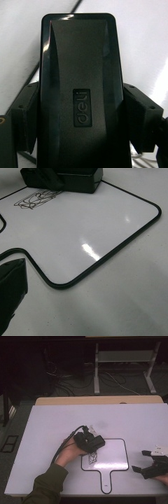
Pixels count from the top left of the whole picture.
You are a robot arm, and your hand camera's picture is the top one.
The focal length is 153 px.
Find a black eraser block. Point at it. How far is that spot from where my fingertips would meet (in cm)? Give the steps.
Where the fingertips would meet: pixel (78, 94), depth ≈ 11.4 cm
Black eraser block: pixel (80, 94), depth ≈ 7.6 cm
Forward = object depth − fingertip depth = 7.6 − 11.4 = -3.8 cm
Right of the fingertips ≈ -0.2 cm
Down from the fingertips ≈ -0.2 cm
Distance = √(forward² + right² + down²) = √((-3.8)² + (-0.2)² + (-0.2)²) = 3.8 cm
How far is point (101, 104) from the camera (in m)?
0.075
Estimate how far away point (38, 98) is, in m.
0.079
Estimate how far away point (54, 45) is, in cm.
8.4
